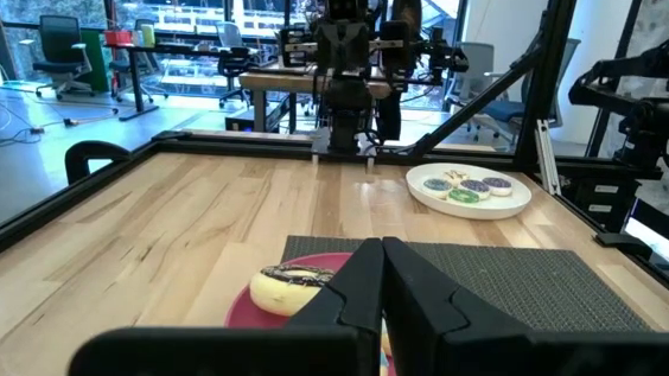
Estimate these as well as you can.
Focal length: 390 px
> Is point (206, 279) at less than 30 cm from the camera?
no
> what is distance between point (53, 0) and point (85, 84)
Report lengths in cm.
Somewhere around 84 cm.
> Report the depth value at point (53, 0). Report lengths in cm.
Estimated at 399 cm.
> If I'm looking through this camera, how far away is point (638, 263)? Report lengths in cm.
The camera is 45 cm from point (638, 263).
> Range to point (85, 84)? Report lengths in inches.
Depth: 167 in.
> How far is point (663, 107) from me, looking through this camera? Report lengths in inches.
Around 28 in.
